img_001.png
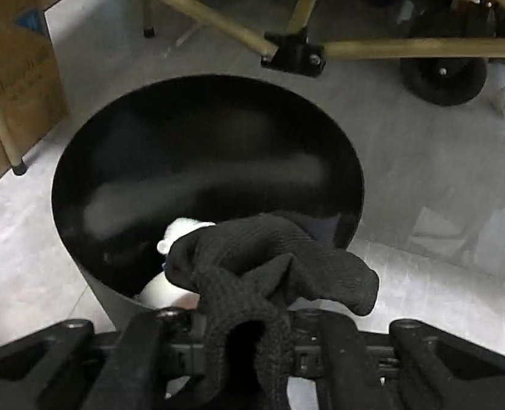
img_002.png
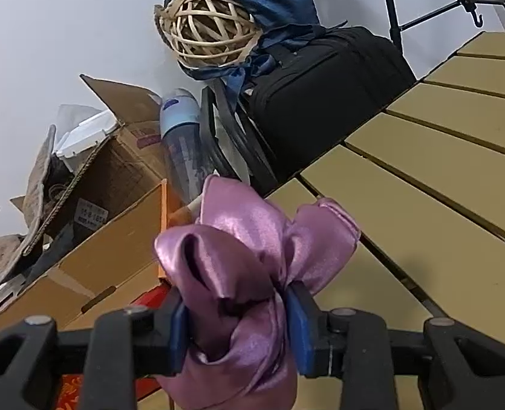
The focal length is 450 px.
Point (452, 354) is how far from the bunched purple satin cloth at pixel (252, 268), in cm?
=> About 6.8cm.
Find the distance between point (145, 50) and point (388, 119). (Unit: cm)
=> Estimated: 70.9cm.
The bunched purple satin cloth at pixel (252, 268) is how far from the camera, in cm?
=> Its depth is about 13.2cm.
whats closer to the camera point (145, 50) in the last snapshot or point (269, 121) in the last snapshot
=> Should be point (269, 121) in the last snapshot.
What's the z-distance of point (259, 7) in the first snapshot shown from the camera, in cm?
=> Somewhere near 100.5cm.
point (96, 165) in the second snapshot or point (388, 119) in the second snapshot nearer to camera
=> Point (388, 119) in the second snapshot, it seems.
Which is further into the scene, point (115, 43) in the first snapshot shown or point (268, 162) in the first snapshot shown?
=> Point (115, 43) in the first snapshot shown.
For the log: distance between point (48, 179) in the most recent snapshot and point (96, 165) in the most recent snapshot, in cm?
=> I get 14.2cm.
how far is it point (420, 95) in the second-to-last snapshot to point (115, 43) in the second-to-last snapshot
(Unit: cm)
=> They're about 64.3cm apart.
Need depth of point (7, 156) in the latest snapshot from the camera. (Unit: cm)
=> Approximately 98.9cm.
